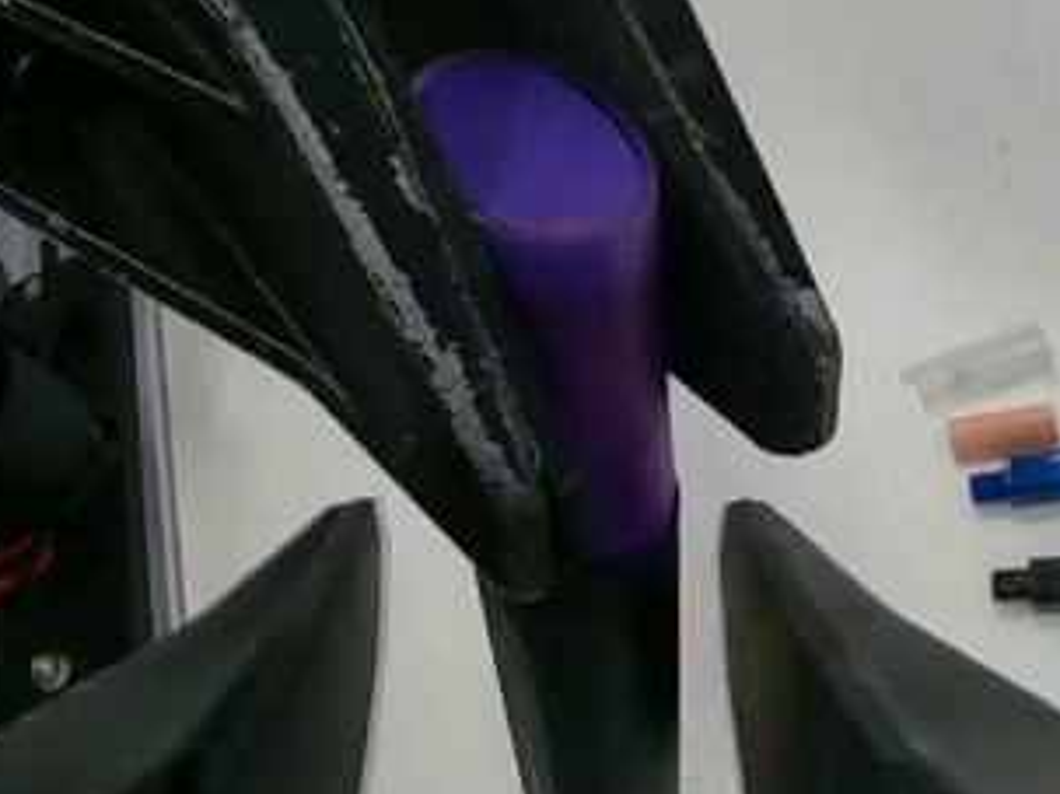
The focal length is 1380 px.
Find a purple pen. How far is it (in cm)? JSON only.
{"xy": [554, 169], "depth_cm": 8.8}
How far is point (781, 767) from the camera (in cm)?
10.2
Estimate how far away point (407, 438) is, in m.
0.088
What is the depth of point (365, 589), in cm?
11.9
